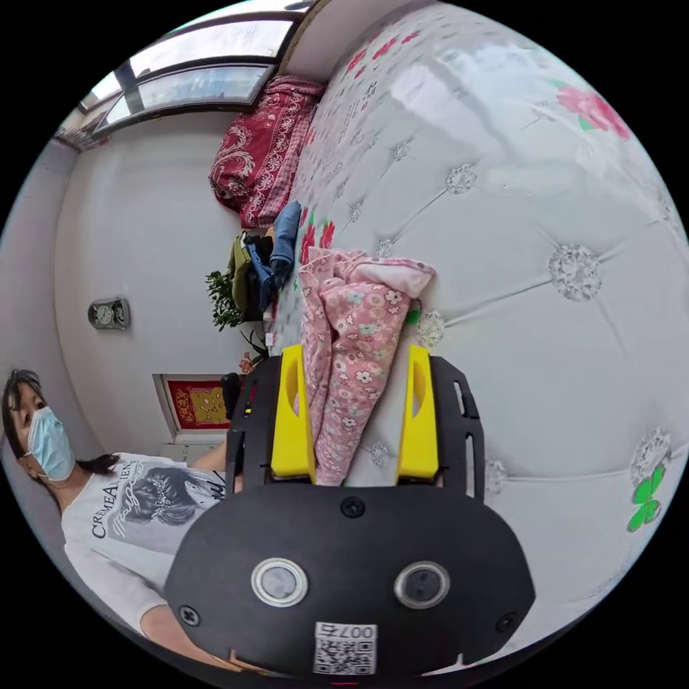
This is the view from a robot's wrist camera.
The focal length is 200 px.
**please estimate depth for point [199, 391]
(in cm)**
208.0 centimeters

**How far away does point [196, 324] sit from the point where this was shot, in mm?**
1622 millimeters

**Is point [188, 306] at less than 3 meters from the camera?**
yes

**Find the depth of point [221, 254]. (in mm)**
1443 millimeters

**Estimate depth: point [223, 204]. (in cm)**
127.6 centimeters

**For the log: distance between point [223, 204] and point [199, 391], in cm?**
207.4 centimeters

